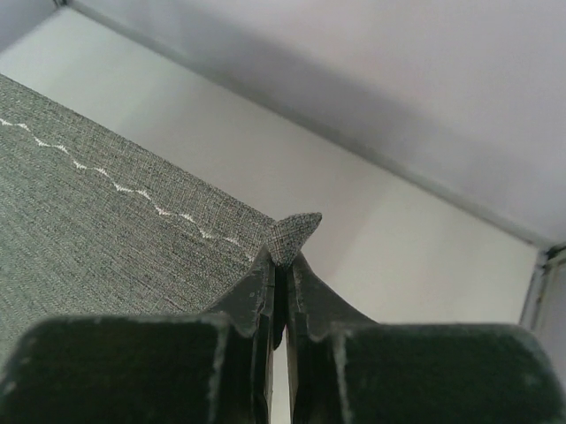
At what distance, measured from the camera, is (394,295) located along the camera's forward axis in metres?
0.554

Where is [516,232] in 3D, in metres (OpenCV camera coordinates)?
(0.419, 0.038, 0.623)

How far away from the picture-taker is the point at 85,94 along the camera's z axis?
0.676 m

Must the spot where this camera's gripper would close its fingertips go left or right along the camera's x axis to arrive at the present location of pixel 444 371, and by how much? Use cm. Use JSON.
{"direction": "right", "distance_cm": 1.6}

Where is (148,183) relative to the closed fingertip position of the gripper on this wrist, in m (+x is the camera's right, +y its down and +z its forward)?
(-0.065, -0.031, 0.019)

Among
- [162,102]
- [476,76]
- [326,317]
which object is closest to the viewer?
[326,317]

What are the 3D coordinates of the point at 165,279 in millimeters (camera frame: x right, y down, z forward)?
(-55, 31, 157)

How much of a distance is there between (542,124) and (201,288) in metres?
0.512

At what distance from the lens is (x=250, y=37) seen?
0.607 m

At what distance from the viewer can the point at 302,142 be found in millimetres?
665

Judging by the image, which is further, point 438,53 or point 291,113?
point 291,113

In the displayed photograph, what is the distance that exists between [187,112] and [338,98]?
0.292m

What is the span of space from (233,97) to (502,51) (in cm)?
46.8

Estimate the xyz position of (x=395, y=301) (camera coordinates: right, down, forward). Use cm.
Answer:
(17.5, 14.3, 55.0)

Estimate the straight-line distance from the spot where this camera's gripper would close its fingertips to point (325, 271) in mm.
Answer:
425

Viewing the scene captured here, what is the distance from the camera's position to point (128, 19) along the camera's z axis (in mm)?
750

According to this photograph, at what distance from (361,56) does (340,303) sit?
0.517 meters

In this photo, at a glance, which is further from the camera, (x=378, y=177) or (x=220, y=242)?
(x=378, y=177)

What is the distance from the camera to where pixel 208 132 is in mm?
659

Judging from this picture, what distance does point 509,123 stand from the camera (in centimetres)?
48.0

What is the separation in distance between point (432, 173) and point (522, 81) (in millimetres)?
233

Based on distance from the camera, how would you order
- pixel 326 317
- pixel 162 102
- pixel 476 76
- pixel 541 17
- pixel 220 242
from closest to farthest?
1. pixel 326 317
2. pixel 220 242
3. pixel 541 17
4. pixel 476 76
5. pixel 162 102

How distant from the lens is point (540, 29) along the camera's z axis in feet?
1.234

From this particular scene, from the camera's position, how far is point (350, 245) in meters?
0.584

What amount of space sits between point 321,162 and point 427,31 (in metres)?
0.277

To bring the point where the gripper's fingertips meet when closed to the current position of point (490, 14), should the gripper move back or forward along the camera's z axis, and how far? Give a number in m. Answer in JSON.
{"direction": "forward", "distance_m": 0.240}

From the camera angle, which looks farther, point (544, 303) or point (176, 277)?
point (544, 303)
